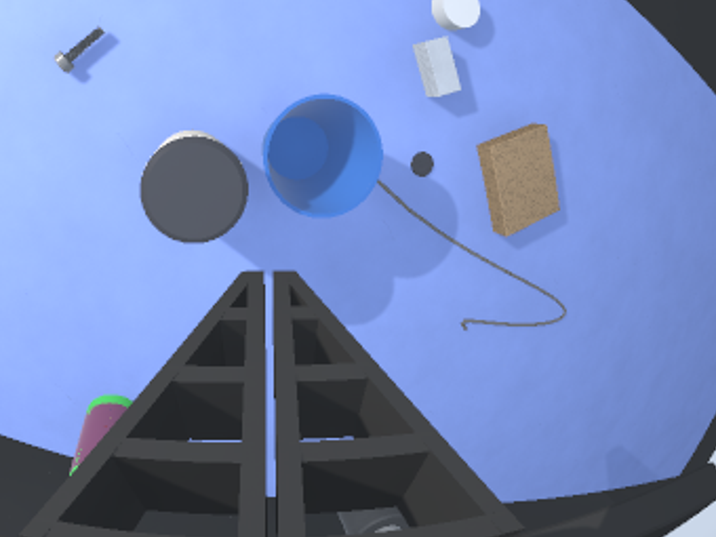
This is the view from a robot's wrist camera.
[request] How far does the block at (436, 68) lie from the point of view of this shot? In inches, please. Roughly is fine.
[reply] 15 in or so.
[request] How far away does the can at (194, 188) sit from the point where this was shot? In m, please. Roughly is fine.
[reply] The can at (194, 188) sits about 0.26 m away.
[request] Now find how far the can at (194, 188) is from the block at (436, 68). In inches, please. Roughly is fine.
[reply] Straight line: 10 in.
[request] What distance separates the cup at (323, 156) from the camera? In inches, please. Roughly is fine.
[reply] The camera is 16 in from the cup at (323, 156).
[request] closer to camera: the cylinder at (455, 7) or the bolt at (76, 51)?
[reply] The bolt is nearer the lens.
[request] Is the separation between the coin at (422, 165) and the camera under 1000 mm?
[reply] Yes
